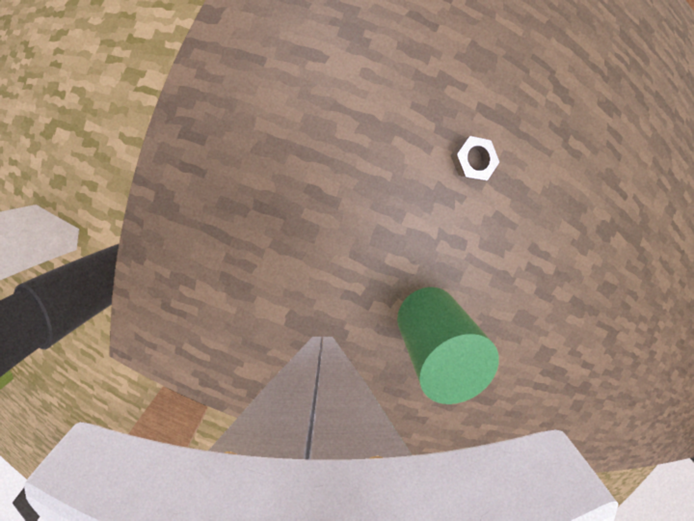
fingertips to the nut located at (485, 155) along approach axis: 10.2 centimetres.
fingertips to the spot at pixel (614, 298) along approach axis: 11.3 centimetres.
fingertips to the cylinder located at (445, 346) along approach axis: 2.3 centimetres.
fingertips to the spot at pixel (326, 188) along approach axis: 11.0 centimetres.
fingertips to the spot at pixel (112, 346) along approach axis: 11.2 centimetres.
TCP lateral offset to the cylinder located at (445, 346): 7.4 centimetres right.
